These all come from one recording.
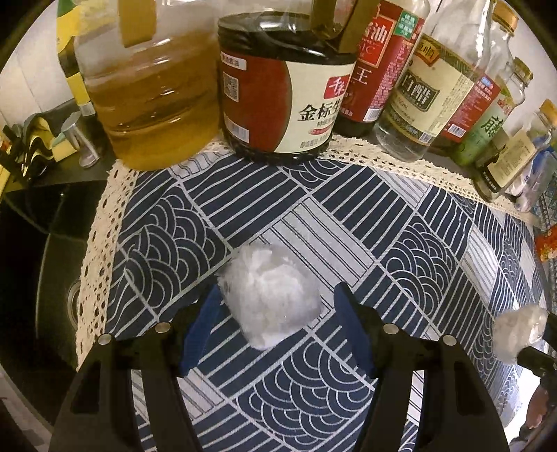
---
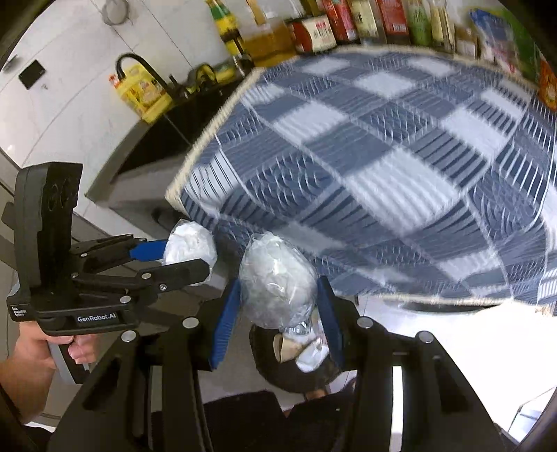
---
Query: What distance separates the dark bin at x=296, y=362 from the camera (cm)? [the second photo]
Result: 46.9 centimetres
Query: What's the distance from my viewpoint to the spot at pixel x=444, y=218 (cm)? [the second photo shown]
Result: 13.4 centimetres
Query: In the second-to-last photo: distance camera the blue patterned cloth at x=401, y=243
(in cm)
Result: 16.0 centimetres
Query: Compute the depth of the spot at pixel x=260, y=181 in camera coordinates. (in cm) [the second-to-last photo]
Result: 16.8 centimetres
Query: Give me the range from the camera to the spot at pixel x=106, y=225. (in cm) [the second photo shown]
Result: 56.3 centimetres
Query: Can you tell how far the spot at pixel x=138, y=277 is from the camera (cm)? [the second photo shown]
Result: 11.8 centimetres
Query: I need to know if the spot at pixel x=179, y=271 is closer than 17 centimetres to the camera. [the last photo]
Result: Yes
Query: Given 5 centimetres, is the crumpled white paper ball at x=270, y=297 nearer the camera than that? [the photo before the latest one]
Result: No
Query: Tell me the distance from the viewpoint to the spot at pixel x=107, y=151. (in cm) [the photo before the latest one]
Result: 16.7 centimetres
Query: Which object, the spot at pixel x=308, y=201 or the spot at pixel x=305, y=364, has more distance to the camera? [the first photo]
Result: The spot at pixel x=308, y=201
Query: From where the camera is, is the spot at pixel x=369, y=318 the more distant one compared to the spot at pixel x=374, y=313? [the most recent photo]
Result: No
